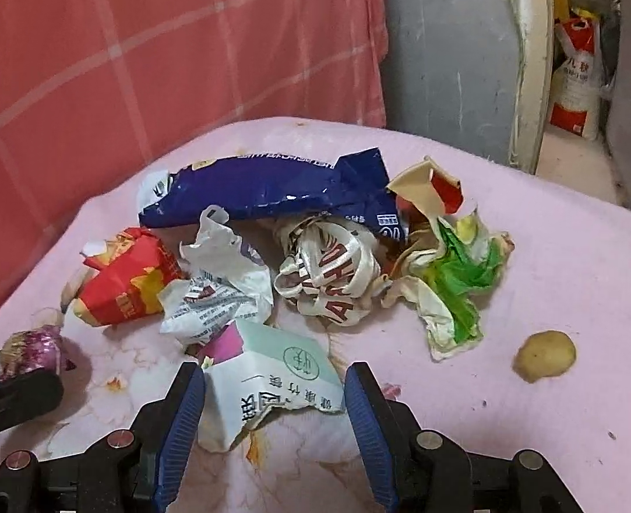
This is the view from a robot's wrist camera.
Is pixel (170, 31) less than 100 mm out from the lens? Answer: No.
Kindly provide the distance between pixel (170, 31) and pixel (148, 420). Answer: Approximately 266 mm.
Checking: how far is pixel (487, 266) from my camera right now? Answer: Approximately 120 mm.
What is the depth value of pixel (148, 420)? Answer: Approximately 78 mm.
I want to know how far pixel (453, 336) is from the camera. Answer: Approximately 122 mm.
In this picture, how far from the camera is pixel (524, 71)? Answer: Approximately 430 mm.
